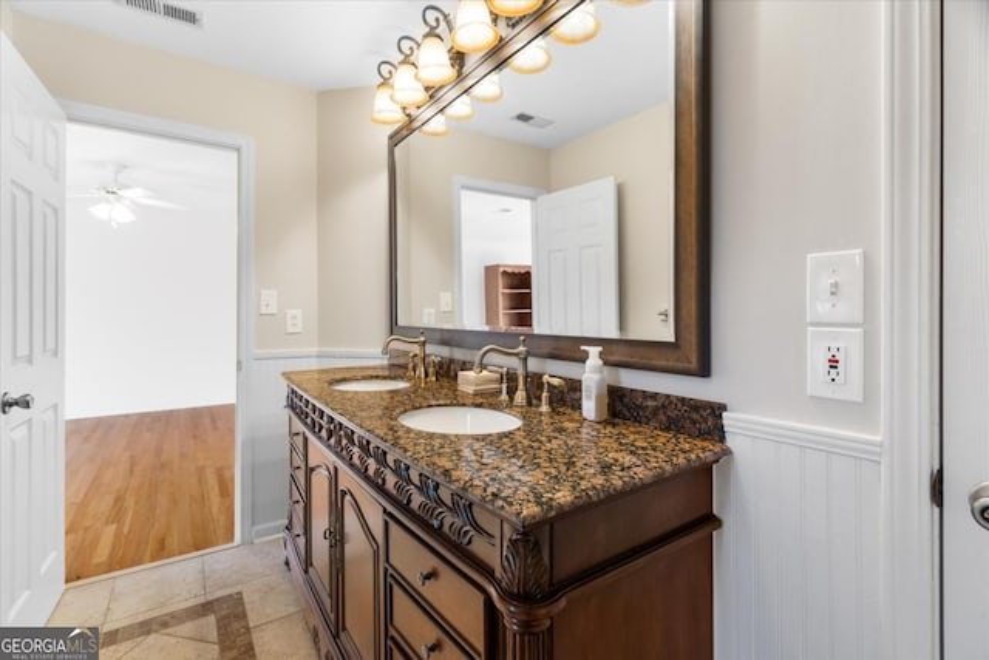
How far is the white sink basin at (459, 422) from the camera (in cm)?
135.5
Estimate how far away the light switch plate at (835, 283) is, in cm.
80.7
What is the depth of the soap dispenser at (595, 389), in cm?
113.2
